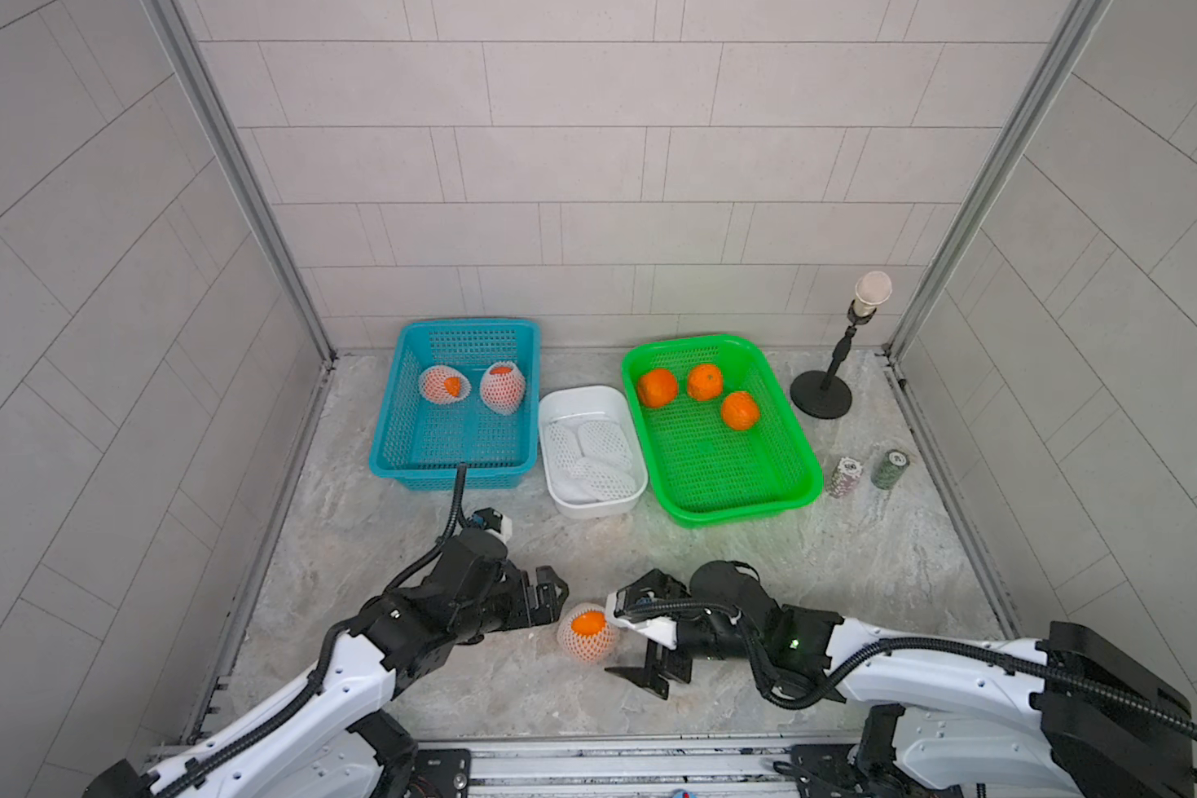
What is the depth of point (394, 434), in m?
1.002
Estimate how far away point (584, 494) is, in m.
0.962
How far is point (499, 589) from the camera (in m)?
0.708
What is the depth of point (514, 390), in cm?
107.2
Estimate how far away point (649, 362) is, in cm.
111.9
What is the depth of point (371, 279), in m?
1.121
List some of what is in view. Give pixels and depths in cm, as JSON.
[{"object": "netted orange near right", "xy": [657, 387], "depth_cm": 108.1}, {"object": "netted orange middle right", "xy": [705, 381], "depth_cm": 109.6}, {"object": "black stand with bulb", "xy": [825, 394], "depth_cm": 113.4}, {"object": "netted orange back left", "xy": [444, 379], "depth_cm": 107.6}, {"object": "netted orange back right", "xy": [502, 385], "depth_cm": 106.5}]
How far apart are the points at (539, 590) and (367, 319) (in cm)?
72.5
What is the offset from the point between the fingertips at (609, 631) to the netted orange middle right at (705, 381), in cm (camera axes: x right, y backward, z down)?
18.6, -33.0, -32.8
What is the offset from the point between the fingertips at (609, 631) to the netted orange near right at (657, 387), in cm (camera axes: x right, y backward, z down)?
9.8, -31.5, -31.7
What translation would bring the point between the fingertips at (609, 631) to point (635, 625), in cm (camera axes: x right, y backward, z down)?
2.4, 9.9, -4.5
